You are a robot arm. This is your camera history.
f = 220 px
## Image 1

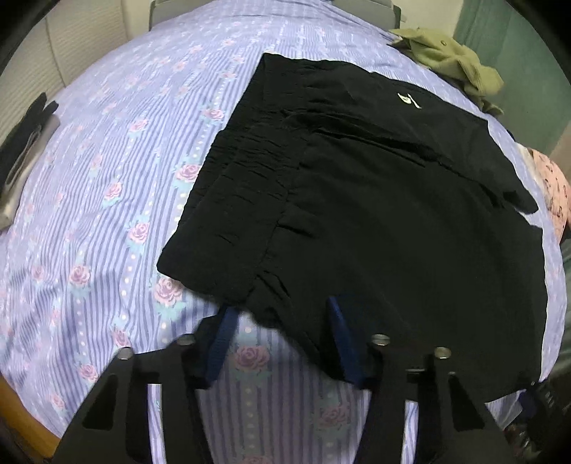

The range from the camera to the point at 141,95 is 7.9 inches.
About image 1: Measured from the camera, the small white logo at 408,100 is 9.2 inches away.
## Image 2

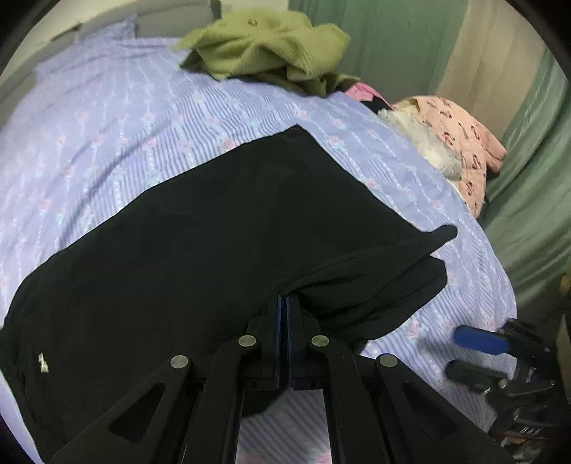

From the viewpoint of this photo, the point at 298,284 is 6.0 inches away.
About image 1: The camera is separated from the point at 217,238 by 4.8 inches.
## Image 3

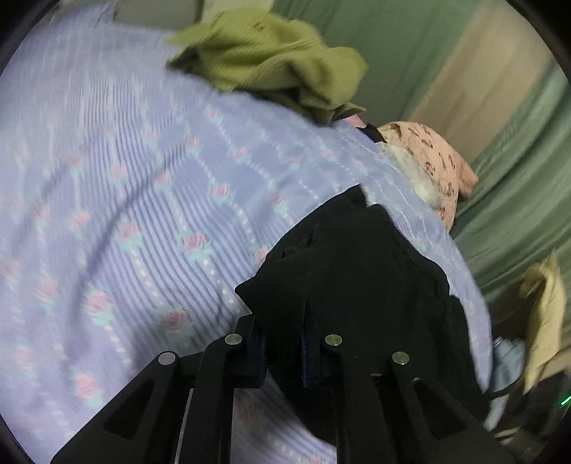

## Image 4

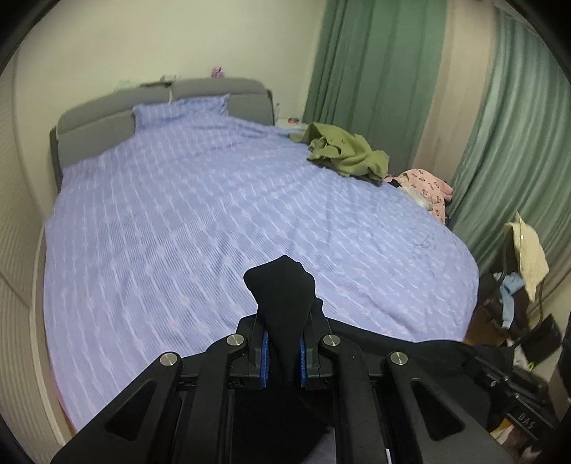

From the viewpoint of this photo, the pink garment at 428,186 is 50.9 inches away.
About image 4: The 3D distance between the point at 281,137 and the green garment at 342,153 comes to 22.8 inches.
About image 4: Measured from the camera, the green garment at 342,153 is 42.5 inches away.
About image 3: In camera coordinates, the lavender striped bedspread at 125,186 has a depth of 6.7 inches.
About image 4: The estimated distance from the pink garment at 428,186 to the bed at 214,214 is 57.0 inches.
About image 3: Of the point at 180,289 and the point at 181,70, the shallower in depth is the point at 180,289.
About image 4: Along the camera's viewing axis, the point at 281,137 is 57.3 inches out.
